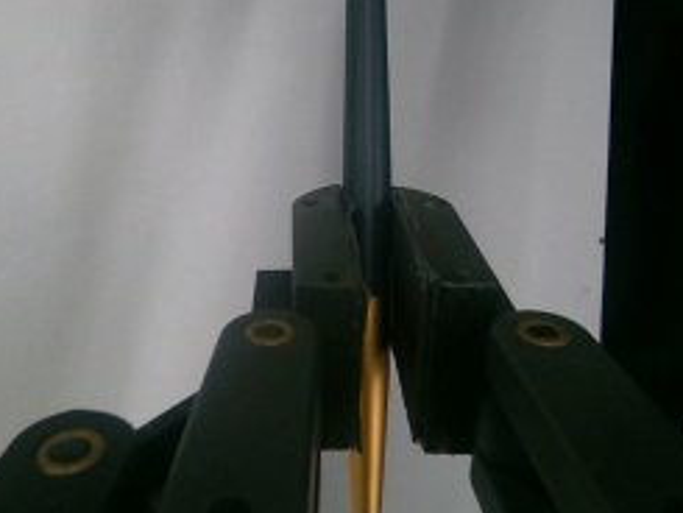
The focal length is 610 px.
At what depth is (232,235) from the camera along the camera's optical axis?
0.561 feet

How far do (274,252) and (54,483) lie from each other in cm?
12.3

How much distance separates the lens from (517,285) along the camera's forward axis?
0.653ft

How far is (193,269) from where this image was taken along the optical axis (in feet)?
0.543

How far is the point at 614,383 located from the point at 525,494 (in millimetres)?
17

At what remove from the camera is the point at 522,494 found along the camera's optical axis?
7.0 cm

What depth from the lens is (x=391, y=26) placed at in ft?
0.655

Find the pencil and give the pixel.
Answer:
[366, 110]

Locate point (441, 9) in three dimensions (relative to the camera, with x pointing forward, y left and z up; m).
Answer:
(0.207, -0.034, 0.085)

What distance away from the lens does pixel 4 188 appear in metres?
0.153

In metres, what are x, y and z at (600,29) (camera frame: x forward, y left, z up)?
(0.229, -0.097, 0.085)

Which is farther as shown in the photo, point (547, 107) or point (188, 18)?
point (547, 107)

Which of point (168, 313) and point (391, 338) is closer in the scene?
point (391, 338)

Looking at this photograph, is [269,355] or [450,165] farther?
[450,165]

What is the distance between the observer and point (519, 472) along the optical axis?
0.233 feet

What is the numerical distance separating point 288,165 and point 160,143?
3.8 cm

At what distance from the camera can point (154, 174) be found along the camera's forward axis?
0.546 feet

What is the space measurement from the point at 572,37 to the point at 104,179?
173 millimetres
